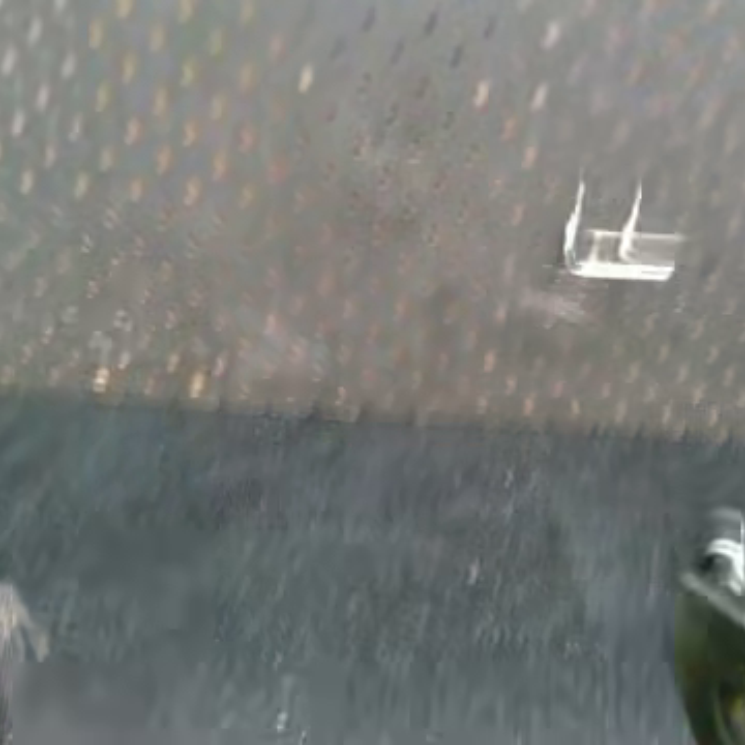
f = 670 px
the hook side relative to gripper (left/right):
right
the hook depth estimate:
32.4cm
